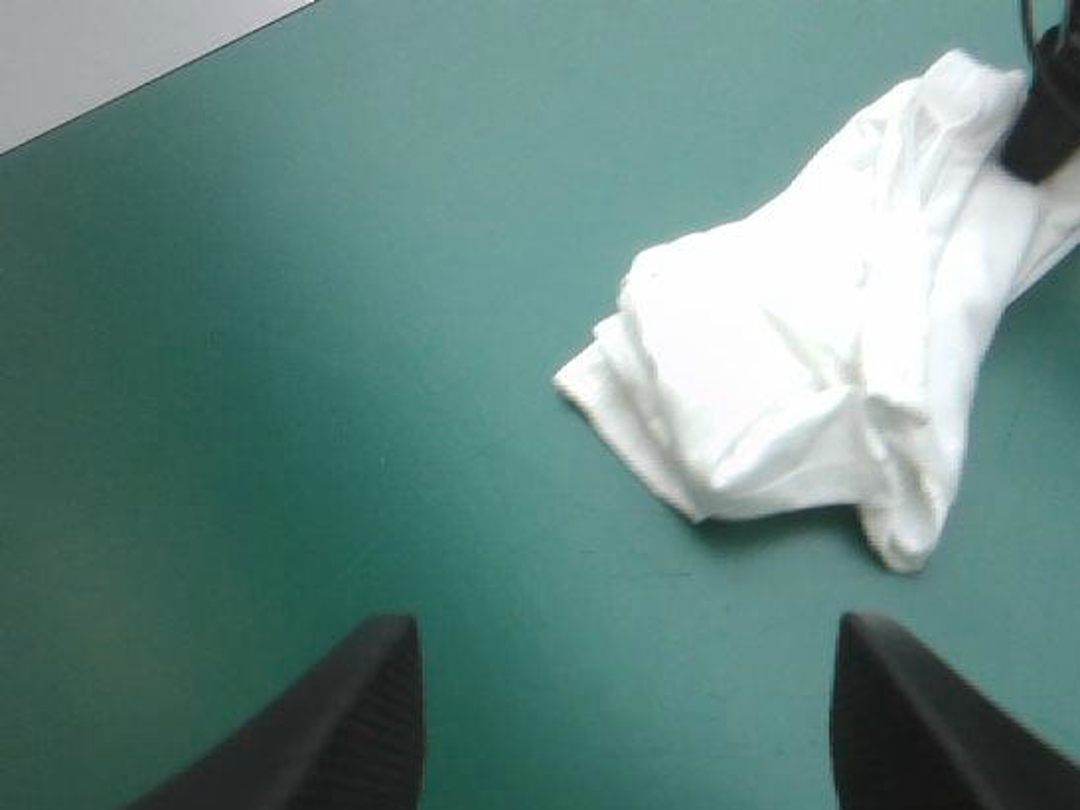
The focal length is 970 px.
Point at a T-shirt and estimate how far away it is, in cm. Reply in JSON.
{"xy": [810, 374], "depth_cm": 45.3}
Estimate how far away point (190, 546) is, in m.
0.472
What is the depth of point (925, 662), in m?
0.102
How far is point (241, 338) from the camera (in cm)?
51.8
